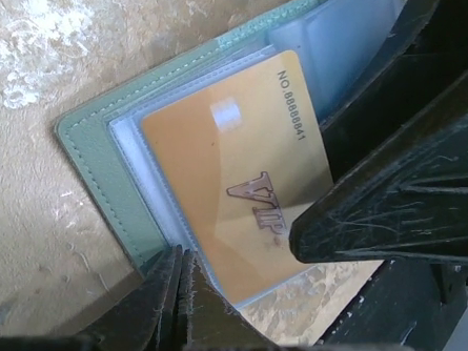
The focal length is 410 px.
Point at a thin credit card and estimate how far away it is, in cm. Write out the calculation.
Position in the image: (238, 146)
Edges: (184, 214), (323, 148)
Size in the image = sqrt((323 - 184)^2 + (214 - 148)^2) = 154 px
Physical size: about 5.3 cm
Depth = focal length * physical size / size in the image = 410 * 5.3 / 154 = 14.1 cm
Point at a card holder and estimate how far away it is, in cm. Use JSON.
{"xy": [337, 25], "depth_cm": 14.6}
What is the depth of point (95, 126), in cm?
12.4
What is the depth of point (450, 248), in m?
0.121
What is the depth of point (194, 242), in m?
0.146
